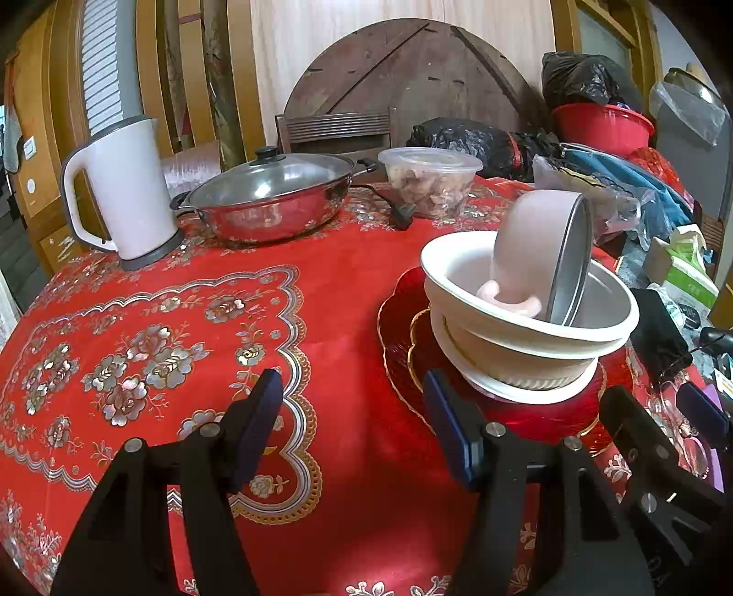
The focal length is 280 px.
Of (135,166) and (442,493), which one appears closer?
(442,493)

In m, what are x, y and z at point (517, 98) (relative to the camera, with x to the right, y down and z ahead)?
(0.739, -0.904, 0.860)

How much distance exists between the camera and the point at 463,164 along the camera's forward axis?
36.6 cm

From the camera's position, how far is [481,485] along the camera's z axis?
2.36 inches

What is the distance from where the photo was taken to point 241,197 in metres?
0.437

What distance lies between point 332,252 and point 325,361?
0.169 m

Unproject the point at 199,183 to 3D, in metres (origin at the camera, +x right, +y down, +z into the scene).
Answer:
(-0.525, -0.401, 0.807)

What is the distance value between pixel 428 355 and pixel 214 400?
165 mm

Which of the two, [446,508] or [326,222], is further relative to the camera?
[326,222]

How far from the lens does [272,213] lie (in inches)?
12.88

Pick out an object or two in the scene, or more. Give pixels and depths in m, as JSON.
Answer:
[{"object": "small white plate", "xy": [527, 392], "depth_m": 0.127}, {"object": "lidded steel pan", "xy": [270, 202], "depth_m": 0.308}, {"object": "pink bowl", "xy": [527, 239], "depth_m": 0.118}, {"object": "white kettle", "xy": [124, 188], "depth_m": 0.302}, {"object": "wide white bowl", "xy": [458, 257], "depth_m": 0.190}]

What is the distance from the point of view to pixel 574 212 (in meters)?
0.101

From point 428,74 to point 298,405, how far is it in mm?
1166

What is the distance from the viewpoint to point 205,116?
710 millimetres

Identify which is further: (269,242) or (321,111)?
(321,111)

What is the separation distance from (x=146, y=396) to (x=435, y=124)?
0.838 metres

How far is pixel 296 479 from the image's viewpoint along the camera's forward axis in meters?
0.148

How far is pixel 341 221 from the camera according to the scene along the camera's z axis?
419mm
